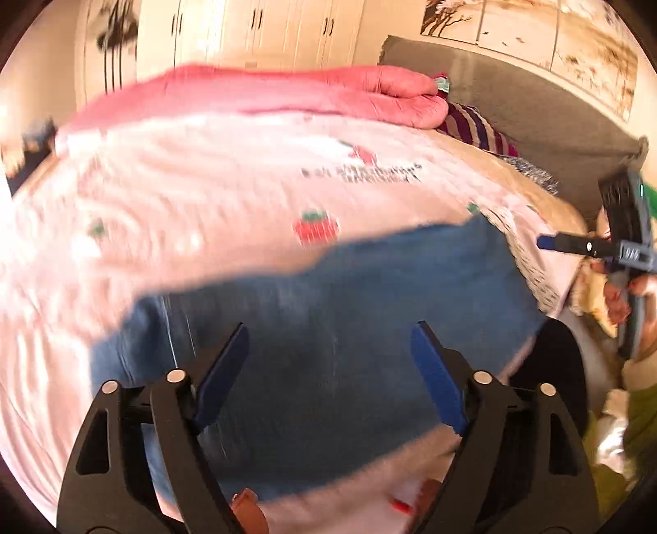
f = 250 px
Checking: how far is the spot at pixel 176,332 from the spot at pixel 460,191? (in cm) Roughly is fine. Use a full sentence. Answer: The vector from the spot at pixel 176,332 to the spot at pixel 460,191 has a length of 51 cm.
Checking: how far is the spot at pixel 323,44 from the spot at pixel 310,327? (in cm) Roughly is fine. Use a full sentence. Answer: The vector from the spot at pixel 323,44 to the spot at pixel 310,327 has a length of 305 cm.
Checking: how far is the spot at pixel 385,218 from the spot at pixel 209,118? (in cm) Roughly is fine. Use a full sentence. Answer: The vector from the spot at pixel 385,218 to the spot at pixel 209,118 has a length of 54 cm.
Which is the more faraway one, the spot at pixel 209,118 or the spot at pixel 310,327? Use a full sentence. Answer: In this photo, of the spot at pixel 209,118 and the spot at pixel 310,327, the more distant one is the spot at pixel 209,118.
